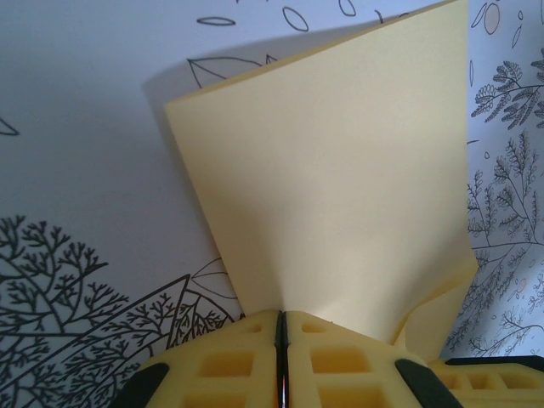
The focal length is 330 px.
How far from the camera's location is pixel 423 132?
105 millimetres

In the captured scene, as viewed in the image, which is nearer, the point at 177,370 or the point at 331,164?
the point at 177,370

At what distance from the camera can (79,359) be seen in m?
0.068

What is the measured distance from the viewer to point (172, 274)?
7.4 cm

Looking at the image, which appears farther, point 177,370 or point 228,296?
point 228,296

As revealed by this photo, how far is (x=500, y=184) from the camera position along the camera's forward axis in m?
0.143

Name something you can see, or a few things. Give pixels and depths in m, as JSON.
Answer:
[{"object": "paper", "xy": [340, 187], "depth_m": 0.092}]

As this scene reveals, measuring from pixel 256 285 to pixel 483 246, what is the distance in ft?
0.386

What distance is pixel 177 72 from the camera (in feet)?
0.208

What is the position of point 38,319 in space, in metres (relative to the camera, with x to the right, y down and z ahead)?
(-0.045, 0.022, 0.062)

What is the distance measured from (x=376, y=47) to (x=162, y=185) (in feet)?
0.212

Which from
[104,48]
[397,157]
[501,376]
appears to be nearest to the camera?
[104,48]

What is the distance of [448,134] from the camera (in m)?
0.113

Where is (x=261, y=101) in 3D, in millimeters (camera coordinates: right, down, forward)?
(-3, -23, 73)

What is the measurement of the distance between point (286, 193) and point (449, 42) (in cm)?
7.2

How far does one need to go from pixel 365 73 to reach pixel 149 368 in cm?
8.5

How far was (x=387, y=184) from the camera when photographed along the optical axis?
103mm

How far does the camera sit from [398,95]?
0.312ft
